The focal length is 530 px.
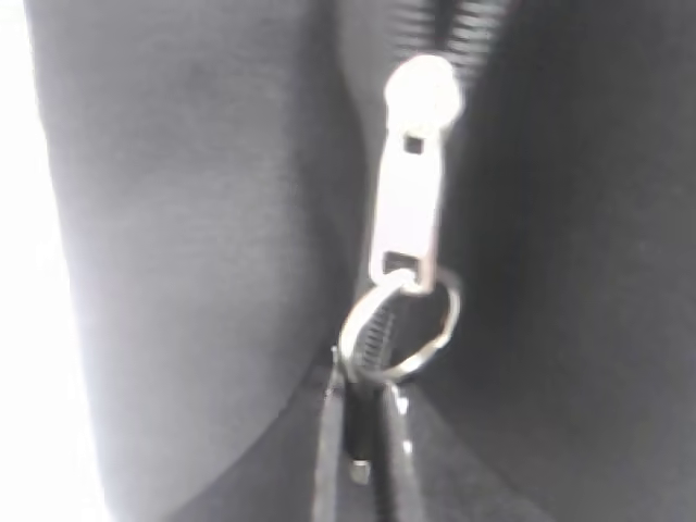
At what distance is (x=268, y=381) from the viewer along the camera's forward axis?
14.0 cm

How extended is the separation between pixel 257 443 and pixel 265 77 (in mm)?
79

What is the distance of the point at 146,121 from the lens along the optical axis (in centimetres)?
12.7

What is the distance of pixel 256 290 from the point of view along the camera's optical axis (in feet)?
0.44

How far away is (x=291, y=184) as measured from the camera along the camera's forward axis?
12.7 centimetres

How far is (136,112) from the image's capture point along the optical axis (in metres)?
0.13

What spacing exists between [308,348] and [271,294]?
0.02 meters

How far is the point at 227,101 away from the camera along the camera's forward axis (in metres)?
0.12

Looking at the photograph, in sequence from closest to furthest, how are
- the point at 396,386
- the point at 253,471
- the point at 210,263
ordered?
the point at 253,471 → the point at 396,386 → the point at 210,263

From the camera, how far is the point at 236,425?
14.6 centimetres

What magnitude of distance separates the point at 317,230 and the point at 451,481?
70 mm

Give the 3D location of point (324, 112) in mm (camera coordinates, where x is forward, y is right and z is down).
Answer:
(121, -6, -30)

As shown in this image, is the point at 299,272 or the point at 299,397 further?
the point at 299,272

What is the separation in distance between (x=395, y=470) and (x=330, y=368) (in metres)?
0.03

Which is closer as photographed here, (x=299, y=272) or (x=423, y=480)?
(x=423, y=480)

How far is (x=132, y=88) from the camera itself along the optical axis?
0.411 feet

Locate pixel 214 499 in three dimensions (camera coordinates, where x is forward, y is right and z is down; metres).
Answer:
(0.066, -0.017, 0.031)
